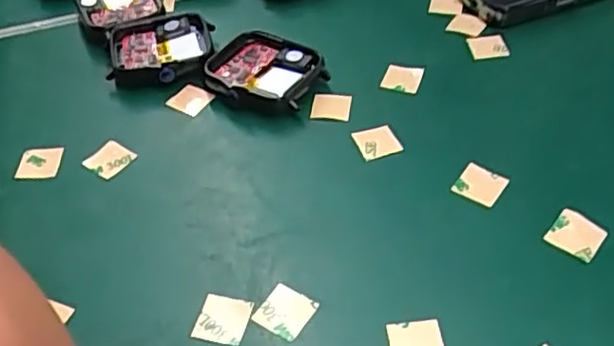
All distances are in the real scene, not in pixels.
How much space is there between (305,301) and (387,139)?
7.9 centimetres

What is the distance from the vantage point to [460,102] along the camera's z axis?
26.0cm

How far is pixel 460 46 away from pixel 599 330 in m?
0.145

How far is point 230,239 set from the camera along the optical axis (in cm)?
21.7

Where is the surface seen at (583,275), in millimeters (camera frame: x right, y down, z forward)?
(87, 32, 200)

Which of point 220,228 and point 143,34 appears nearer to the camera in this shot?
point 220,228

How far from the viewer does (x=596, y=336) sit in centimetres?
18.6

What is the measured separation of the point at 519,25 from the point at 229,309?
19.0 centimetres

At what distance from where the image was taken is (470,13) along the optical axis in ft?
0.978

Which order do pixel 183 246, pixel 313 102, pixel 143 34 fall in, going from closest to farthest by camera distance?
pixel 183 246 → pixel 313 102 → pixel 143 34

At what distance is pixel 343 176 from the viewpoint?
0.234m

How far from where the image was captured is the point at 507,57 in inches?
10.92

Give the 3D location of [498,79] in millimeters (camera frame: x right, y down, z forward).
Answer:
(81, -40, 269)

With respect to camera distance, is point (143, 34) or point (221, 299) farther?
point (143, 34)

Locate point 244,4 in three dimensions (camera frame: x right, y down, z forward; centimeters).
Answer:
(-3.1, -8.5, 32.1)

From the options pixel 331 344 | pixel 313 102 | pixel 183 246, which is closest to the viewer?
pixel 331 344

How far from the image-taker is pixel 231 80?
25.8 centimetres

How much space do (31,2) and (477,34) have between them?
222 millimetres

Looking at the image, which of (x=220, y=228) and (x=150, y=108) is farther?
(x=150, y=108)

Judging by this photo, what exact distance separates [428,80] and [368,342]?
0.406ft

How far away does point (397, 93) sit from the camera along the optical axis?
264mm

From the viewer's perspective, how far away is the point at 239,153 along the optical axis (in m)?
0.243

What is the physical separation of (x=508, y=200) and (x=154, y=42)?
16.7 centimetres
